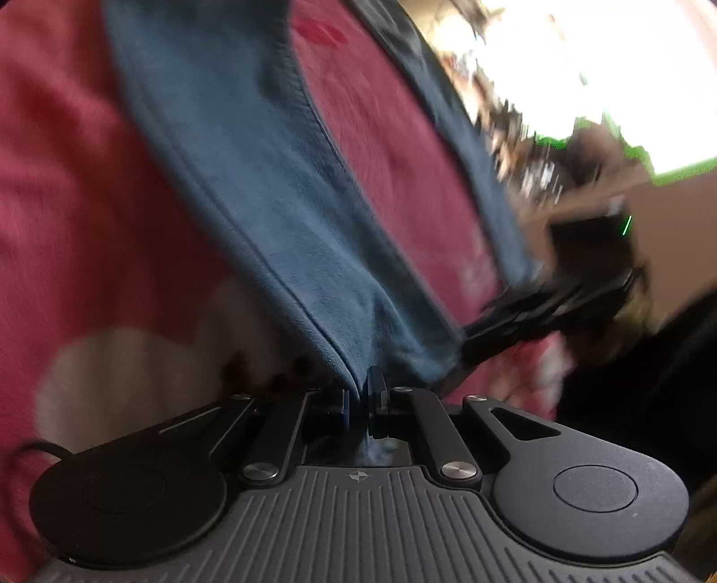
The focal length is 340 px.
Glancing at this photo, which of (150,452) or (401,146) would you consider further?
(401,146)

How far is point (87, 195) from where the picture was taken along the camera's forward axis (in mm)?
115

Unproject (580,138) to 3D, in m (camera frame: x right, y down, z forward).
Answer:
(1.151, -0.812, 1.322)

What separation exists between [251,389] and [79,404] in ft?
0.280

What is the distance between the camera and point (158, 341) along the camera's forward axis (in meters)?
0.136

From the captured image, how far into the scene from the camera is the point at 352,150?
10.91 inches

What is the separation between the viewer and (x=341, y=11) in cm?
31.7

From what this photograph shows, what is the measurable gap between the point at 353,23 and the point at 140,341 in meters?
0.427

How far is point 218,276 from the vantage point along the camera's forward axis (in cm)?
15.2

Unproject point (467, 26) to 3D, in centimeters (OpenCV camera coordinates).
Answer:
(62.0, -152.0, 136.9)

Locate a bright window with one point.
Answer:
(583,67)

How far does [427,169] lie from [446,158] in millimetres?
57

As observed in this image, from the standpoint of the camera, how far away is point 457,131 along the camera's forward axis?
418 millimetres

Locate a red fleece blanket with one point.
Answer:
(67,180)

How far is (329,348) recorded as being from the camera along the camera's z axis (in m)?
0.133

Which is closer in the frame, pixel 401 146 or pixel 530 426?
pixel 530 426

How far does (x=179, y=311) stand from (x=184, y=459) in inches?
3.84

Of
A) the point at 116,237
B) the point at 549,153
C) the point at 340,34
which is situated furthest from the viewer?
the point at 549,153

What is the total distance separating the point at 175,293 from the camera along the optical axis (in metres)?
0.144
